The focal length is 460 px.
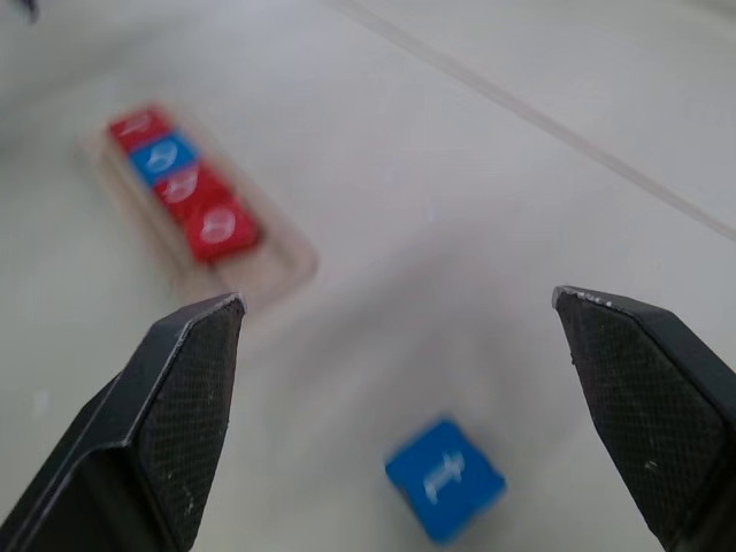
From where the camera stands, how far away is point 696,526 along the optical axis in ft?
0.204

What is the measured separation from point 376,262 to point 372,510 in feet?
0.333

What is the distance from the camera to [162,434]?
62mm

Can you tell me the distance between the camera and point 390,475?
14.2cm

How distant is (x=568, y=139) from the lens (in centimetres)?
25.0

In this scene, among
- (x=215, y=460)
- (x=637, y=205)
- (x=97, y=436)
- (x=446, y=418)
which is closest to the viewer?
(x=97, y=436)

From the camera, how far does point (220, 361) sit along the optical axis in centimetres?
8.5

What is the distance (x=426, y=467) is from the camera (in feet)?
0.462

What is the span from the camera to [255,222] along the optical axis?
216 millimetres

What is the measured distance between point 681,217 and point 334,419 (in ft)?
0.626

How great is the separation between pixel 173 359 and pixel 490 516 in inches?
4.35

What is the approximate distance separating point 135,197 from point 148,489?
20.0cm

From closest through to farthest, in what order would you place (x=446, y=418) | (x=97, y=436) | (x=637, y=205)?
(x=97, y=436), (x=446, y=418), (x=637, y=205)

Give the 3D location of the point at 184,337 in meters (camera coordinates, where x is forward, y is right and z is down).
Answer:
(0.071, -0.028, 0.010)

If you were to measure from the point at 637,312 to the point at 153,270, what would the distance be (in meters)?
0.187

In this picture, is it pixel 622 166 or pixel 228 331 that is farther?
pixel 622 166

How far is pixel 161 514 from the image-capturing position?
0.200 ft

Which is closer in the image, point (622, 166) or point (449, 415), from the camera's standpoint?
point (449, 415)

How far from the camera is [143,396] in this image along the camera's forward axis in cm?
6.1

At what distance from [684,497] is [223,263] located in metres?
0.181

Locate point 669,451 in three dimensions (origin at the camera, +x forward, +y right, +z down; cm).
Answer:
(6.6, 4.5, 2.6)

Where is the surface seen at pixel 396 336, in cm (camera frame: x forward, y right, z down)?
(17.9, 1.3, 2.4)
